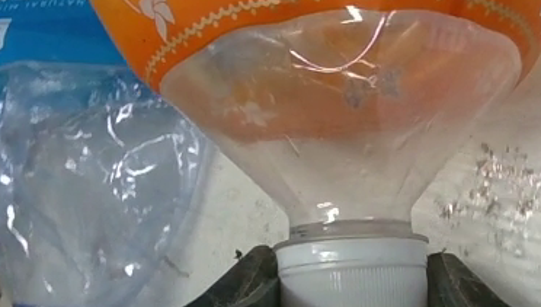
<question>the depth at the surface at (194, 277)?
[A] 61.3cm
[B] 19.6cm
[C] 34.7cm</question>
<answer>[B] 19.6cm</answer>
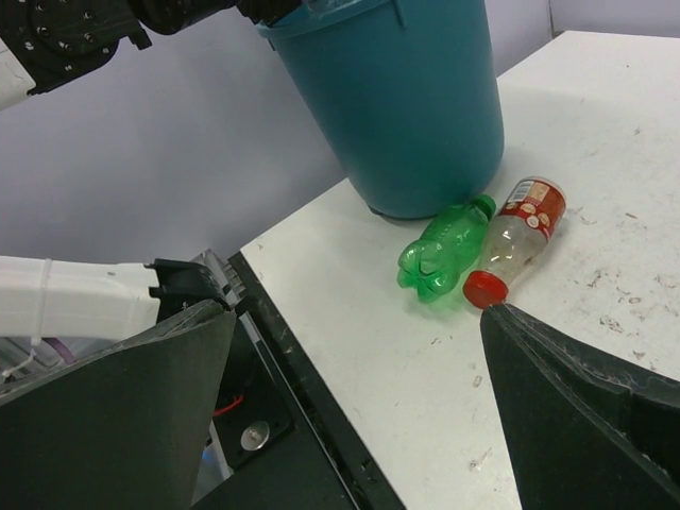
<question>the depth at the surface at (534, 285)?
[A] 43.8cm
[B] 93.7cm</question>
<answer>[A] 43.8cm</answer>
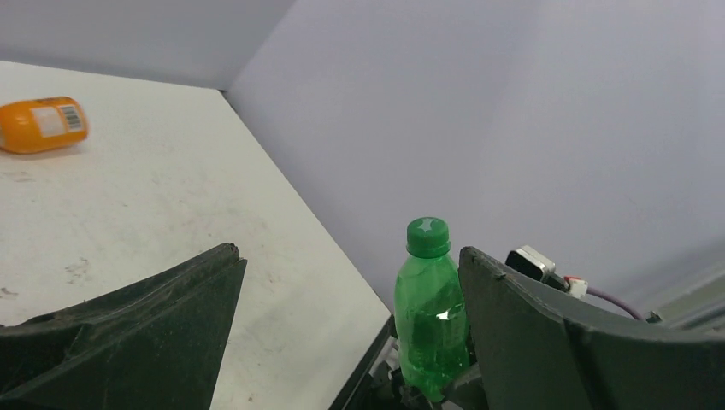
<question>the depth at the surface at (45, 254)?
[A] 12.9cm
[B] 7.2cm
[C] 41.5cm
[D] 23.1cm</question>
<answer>[C] 41.5cm</answer>
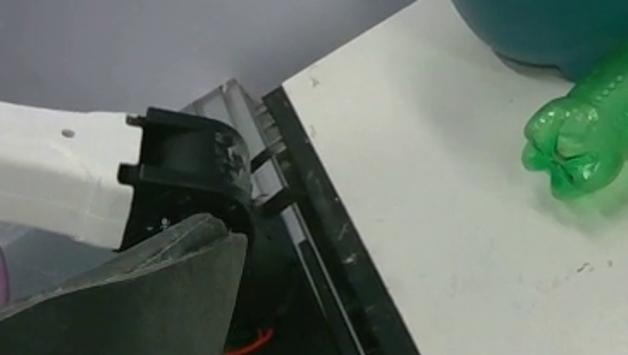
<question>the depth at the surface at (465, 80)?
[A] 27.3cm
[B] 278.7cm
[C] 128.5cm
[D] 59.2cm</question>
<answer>[D] 59.2cm</answer>
